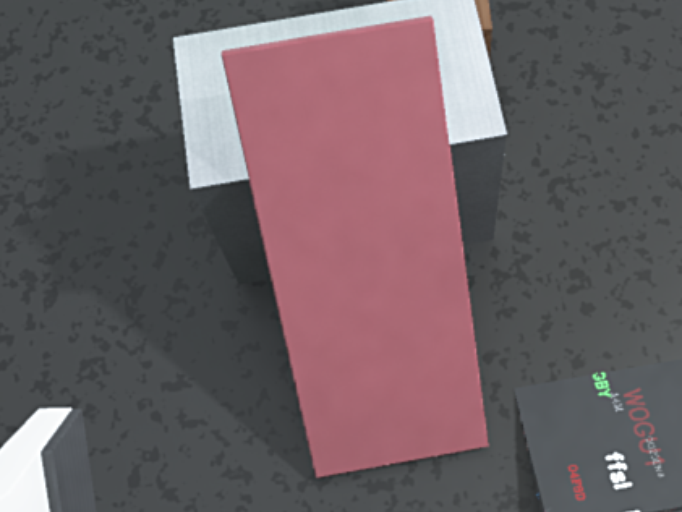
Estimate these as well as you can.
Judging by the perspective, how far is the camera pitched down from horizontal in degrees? 66 degrees
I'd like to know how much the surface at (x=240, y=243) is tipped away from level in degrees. 90 degrees
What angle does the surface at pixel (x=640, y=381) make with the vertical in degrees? 77 degrees
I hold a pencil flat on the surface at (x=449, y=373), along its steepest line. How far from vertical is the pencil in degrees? 44 degrees
